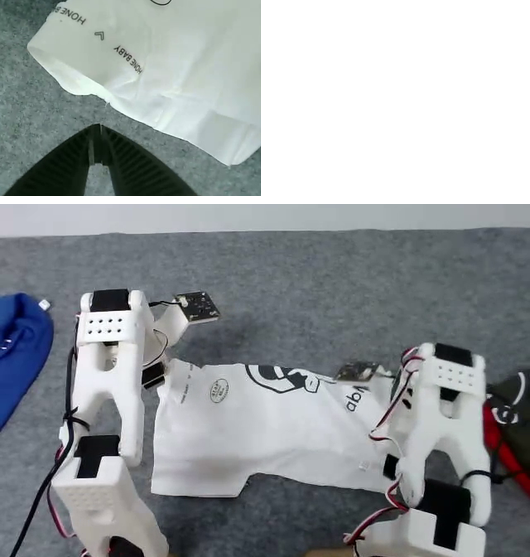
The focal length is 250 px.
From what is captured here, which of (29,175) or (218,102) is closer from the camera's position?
(29,175)

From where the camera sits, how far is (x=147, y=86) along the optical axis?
161 mm

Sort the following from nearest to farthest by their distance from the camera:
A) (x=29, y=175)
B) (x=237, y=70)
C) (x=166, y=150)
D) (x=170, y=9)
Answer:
1. (x=29, y=175)
2. (x=170, y=9)
3. (x=237, y=70)
4. (x=166, y=150)

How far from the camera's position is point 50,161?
3.97 inches

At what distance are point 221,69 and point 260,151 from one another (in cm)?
7.8

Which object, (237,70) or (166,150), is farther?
(166,150)

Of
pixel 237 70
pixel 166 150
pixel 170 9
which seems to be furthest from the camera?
pixel 166 150

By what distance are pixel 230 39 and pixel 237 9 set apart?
0.060ft

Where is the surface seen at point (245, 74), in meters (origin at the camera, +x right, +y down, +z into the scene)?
(0.077, -0.016, 0.173)

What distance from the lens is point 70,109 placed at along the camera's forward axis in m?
0.179

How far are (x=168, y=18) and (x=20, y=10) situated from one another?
0.297 feet

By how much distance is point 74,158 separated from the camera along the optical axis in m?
0.104

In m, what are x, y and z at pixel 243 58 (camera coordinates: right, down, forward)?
(0.075, -0.026, 0.170)

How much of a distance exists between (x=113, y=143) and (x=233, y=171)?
0.134 metres

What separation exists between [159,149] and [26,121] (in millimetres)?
102

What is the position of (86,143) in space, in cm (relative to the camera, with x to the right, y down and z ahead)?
(-2.0, 2.1, 11.6)

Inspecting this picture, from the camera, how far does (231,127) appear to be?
18.6 cm

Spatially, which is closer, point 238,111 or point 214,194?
point 238,111

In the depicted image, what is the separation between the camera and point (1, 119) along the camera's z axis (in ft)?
0.587

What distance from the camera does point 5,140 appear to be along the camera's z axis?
7.31 inches

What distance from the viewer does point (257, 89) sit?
17.6 centimetres

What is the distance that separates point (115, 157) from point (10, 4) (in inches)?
4.47

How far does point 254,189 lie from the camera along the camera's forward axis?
21.8 cm
